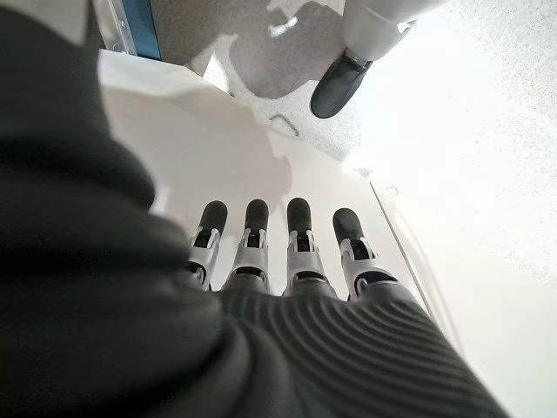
1. Depth-wise, the spot at [318, 330] or the spot at [399, 119]: which comes first?
spot at [318, 330]
2. I need the actual distance from the spot at [497, 151] to the spot at [347, 133], not the on-screen one. Measure in mm. Digits only.
261
3. How far does the spot at [497, 151] lie from the point of view of this shot (mm)? Digits only.
464
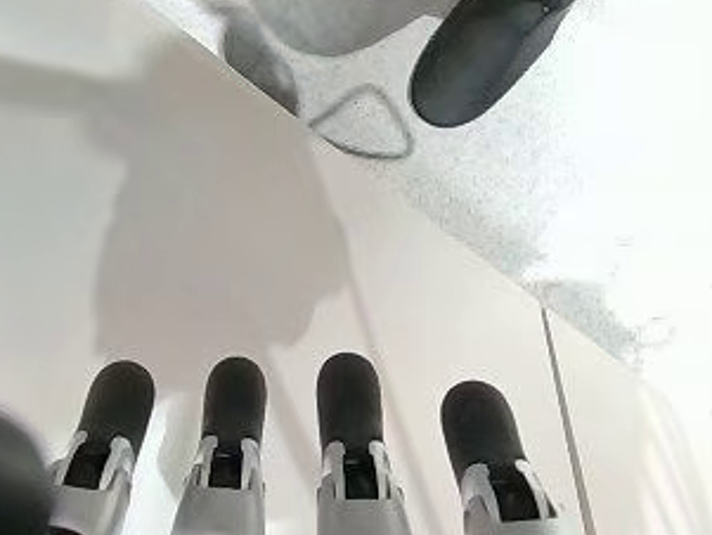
4. Depth-wise, the spot at [502, 91] or the spot at [57, 95]: which comes first?
spot at [57, 95]
5. I need the actual distance from the spot at [372, 145] to the spot at [8, 228], not the on-screen one. Measure in mm. Digits only.
400
6. How far does the spot at [533, 93] lie from the point of view of this shot (mm)? Digits only.
549
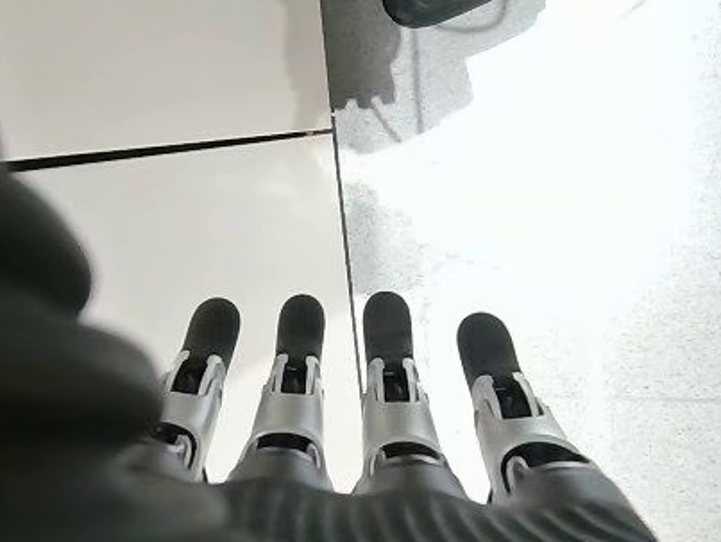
7. Depth-wise, the spot at [619, 16] or the spot at [263, 86]: which comes first?
spot at [263, 86]
8. I need the actual distance from the spot at [627, 138] to the spot at [288, 428], not the on-screen one. Measure in mm. Digits only.
484
9. How far does the spot at [720, 324] lie from the point of view of this shot (mm)? Digits only.
520
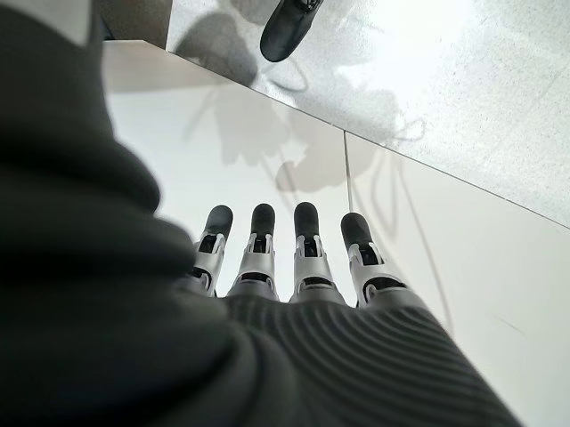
10. Depth-wise, the spot at [480, 149] or the spot at [551, 342]: which comes first?
spot at [551, 342]
11. I need the actual distance from the spot at [459, 239] to the spot at [322, 41], not the on-screen one. Measure in mm. Digits only.
396
12. How far does the spot at [209, 136] lie from the point of view of this shot (mm)? Digits only.
295
